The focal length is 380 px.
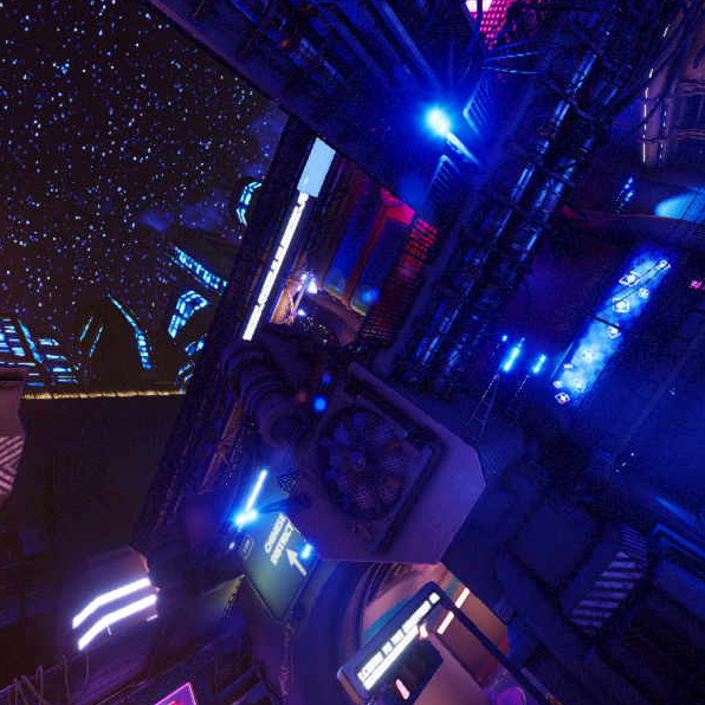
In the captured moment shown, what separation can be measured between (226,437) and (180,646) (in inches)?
1232

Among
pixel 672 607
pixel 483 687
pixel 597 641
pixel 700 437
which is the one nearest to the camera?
pixel 672 607

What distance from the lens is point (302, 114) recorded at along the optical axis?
1362 centimetres

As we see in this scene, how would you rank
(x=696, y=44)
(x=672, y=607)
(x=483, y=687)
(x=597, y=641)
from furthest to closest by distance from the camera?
(x=483, y=687) > (x=696, y=44) > (x=597, y=641) > (x=672, y=607)

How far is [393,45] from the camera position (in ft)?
38.3

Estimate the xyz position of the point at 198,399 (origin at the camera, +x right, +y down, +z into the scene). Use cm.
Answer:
(-2069, 616, 5055)

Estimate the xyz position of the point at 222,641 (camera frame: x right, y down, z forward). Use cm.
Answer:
(-788, 1751, 2334)

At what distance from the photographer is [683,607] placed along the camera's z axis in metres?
10.4

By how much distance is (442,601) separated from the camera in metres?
13.3

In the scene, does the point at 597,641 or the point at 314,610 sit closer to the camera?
the point at 597,641

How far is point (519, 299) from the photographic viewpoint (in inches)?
1208

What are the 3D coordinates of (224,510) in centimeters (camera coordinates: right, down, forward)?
(-819, 1002, 2429)

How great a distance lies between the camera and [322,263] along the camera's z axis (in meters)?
43.9

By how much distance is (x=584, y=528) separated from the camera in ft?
42.2

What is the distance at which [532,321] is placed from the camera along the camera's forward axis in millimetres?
30049

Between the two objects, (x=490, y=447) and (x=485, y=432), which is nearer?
(x=490, y=447)

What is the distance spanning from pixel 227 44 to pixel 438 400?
537 inches

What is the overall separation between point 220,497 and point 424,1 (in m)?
33.5

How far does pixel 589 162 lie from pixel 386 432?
11884mm

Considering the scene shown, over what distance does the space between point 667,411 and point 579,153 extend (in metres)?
14.4

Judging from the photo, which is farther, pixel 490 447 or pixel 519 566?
pixel 519 566

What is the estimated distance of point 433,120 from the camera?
33.0ft

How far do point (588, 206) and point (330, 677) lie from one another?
40.4m
